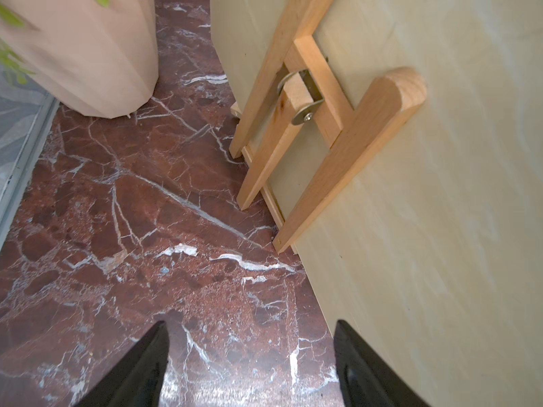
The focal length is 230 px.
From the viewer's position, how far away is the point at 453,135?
0.324 ft

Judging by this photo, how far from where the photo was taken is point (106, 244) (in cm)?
28.8

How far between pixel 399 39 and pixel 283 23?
2.95 inches

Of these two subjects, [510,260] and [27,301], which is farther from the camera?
[27,301]

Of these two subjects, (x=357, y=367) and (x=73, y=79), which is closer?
(x=357, y=367)

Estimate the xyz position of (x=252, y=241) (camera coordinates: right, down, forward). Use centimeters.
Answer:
(-3.0, 5.4, 34.0)

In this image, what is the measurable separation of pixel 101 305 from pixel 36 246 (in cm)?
11.0

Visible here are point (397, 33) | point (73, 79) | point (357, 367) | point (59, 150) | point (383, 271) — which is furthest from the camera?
point (59, 150)

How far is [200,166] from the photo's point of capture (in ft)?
1.137

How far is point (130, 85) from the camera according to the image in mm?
287

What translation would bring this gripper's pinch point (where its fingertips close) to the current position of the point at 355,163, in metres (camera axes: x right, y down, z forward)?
(0.055, -0.071, 0.039)

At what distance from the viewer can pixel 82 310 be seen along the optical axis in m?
0.264

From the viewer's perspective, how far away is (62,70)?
218mm

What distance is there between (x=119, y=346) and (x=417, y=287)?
322 mm

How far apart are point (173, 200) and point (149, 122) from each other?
0.126 meters

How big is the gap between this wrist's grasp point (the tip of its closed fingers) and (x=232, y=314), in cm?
23.8

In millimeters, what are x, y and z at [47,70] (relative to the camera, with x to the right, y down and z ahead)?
(-230, -128, 214)

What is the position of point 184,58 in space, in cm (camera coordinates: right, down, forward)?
(-15.3, -23.7, 38.5)

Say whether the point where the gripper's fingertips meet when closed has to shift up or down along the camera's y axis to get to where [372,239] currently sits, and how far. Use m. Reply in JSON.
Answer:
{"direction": "up", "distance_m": 0.027}

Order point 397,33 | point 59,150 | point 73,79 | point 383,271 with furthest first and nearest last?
1. point 59,150
2. point 73,79
3. point 383,271
4. point 397,33

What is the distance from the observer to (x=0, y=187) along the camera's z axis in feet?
0.998

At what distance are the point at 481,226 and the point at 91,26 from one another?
312 millimetres

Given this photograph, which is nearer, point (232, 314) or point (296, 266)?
point (232, 314)

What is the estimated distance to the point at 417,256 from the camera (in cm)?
13.4

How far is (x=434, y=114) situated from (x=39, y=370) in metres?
0.421

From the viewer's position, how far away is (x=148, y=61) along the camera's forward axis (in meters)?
0.295

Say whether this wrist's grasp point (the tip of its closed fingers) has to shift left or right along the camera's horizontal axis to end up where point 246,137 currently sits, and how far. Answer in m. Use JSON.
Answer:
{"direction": "left", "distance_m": 0.023}
